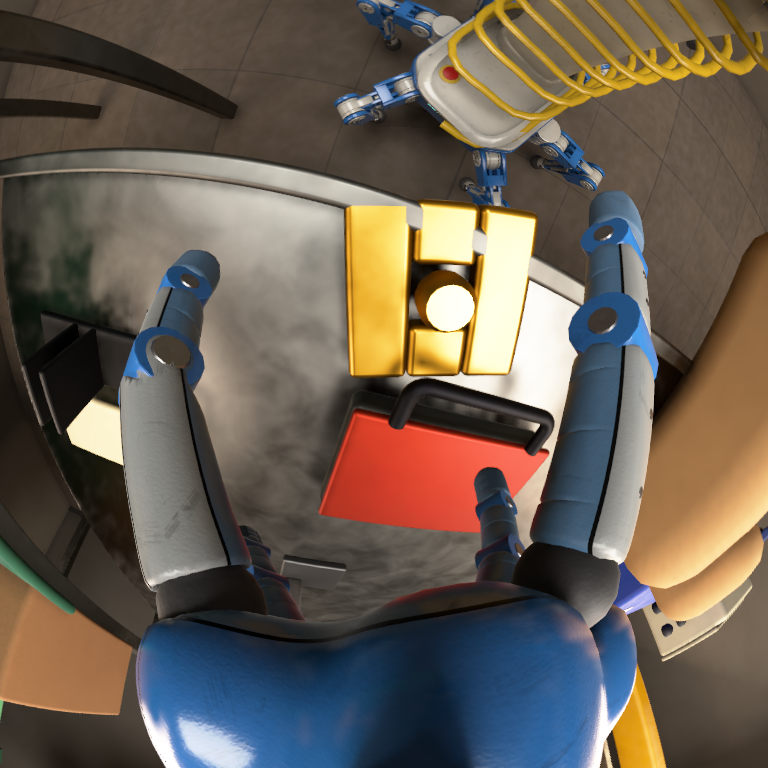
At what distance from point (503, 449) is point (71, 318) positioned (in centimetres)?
39.0

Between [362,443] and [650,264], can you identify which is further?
[650,264]

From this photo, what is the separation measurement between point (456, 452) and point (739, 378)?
286mm

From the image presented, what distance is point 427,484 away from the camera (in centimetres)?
26.7

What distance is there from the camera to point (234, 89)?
59.7 cm

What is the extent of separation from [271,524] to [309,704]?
37.7 centimetres

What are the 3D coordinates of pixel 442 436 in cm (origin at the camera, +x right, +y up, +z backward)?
(4.3, -3.9, -23.7)

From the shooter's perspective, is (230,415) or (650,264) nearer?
(230,415)

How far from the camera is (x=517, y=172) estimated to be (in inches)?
31.18

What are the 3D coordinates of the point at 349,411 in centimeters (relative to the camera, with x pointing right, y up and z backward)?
(-2.5, -2.0, -24.0)

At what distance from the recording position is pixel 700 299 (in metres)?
1.025

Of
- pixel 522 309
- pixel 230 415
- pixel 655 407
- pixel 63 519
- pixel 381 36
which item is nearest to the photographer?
pixel 522 309

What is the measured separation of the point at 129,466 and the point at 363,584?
1.707 feet

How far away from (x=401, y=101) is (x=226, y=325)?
0.651m

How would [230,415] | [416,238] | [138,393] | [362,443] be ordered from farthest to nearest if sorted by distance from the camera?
[230,415]
[362,443]
[416,238]
[138,393]

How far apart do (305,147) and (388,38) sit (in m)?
0.399

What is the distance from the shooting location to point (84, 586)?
50.36 inches

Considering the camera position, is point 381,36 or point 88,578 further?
point 88,578

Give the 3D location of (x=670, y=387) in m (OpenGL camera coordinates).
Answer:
(0.331, -0.004, -0.276)

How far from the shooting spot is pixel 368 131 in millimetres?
720

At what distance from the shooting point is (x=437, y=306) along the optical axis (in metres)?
0.178

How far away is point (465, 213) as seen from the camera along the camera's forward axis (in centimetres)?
16.7

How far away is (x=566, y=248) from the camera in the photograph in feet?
3.041
